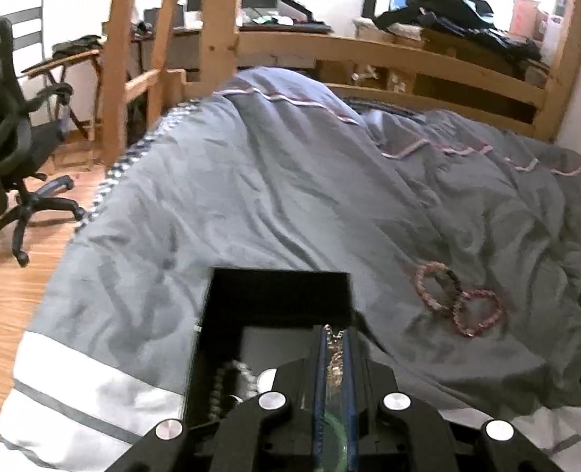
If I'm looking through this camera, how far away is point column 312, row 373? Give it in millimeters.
87 millimeters
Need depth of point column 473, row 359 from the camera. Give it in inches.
11 inches
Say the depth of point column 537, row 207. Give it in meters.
0.44 meters
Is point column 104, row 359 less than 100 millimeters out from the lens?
No
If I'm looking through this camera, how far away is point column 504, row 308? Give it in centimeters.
31 centimeters
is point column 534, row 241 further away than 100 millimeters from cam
Yes
